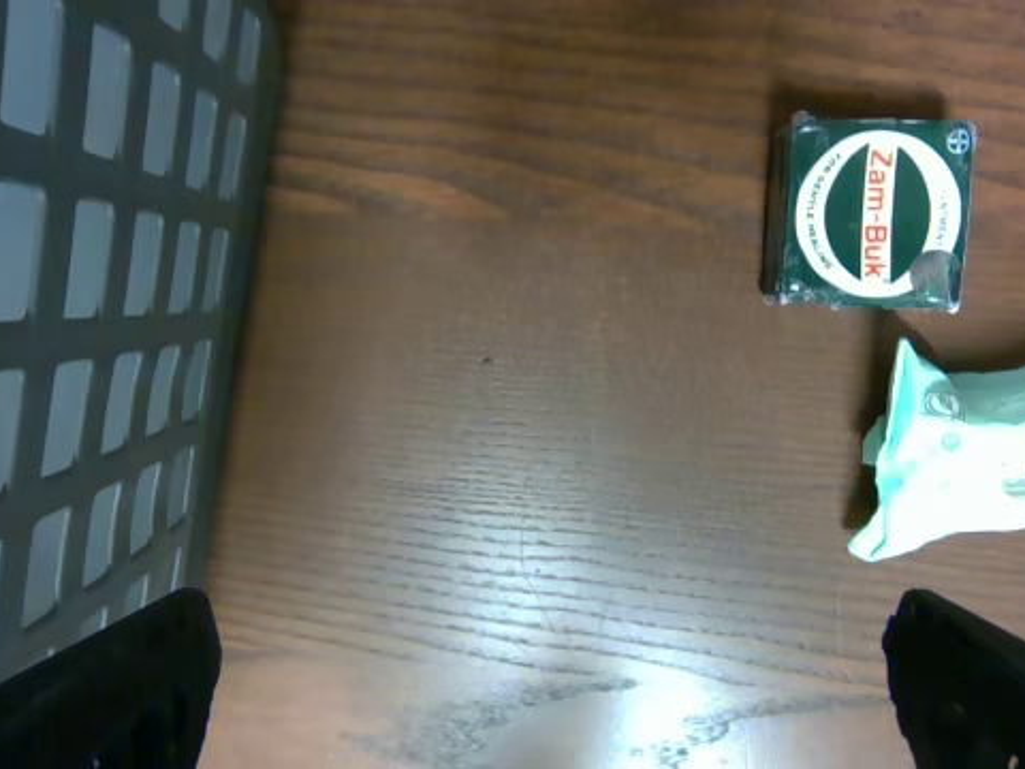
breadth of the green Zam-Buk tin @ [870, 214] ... 6.5 centimeters
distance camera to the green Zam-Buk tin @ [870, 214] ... 23.3 centimeters
